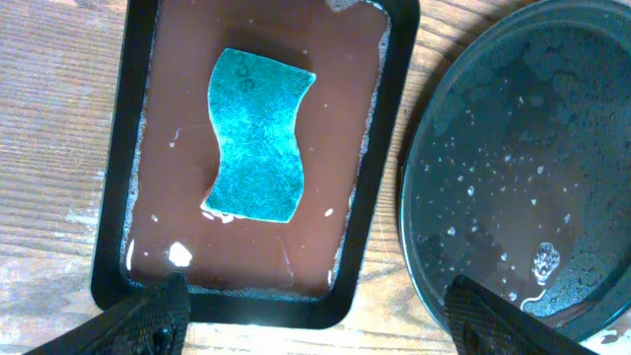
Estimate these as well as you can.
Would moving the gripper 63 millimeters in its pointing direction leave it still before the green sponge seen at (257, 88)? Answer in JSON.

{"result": true}

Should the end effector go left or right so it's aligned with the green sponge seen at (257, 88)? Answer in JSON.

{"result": "left"}

